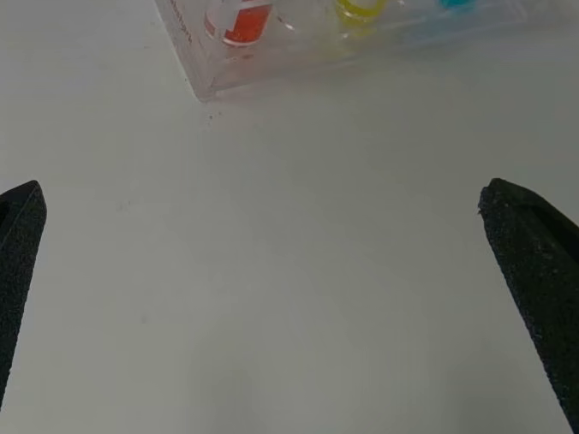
- Depth check: which is nearer the camera, point [118, 363] or point [403, 89]?
= point [118, 363]
- Guess how far point [184, 214] is from the lens. Measure in centimetres.
= 27.8
- How far do you reckon point [403, 89] is from point [544, 141], in centimetres?
= 9.5
